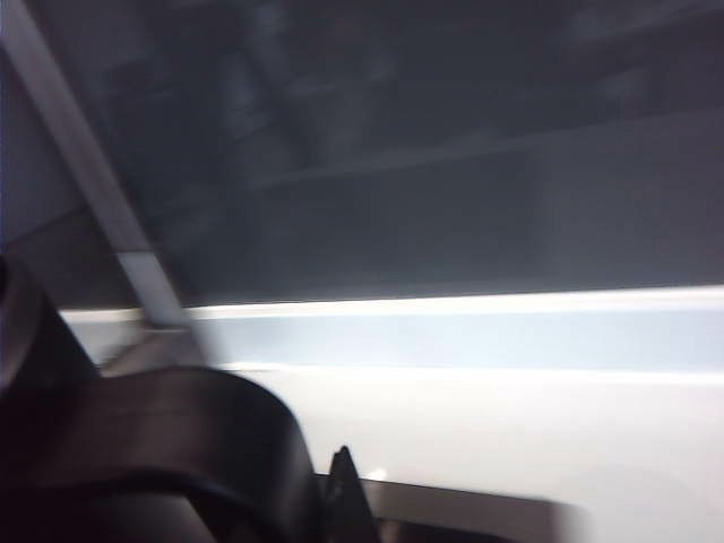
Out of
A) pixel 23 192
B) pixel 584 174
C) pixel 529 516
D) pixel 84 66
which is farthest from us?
pixel 23 192

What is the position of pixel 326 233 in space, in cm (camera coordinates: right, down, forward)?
(-3.1, -2.7, 37.8)

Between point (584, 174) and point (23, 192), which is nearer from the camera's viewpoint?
point (584, 174)

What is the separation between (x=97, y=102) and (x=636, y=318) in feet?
1.291

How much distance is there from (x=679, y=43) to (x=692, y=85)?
2.3cm

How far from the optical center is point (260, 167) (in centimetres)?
36.6

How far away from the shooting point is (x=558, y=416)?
1.061 ft

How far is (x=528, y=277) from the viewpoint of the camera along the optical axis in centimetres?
34.8

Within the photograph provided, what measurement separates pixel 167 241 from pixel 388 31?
237 mm

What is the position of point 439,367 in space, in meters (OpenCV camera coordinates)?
(0.053, 0.072, 0.383)

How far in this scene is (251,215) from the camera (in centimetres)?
38.7

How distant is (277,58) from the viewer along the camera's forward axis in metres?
0.327

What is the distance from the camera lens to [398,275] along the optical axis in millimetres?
378

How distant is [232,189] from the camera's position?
380mm

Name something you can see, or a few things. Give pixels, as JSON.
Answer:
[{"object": "mug", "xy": [135, 454]}]

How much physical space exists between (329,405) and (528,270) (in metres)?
0.172

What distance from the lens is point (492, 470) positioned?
0.297 metres

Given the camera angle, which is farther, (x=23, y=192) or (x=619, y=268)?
(x=23, y=192)
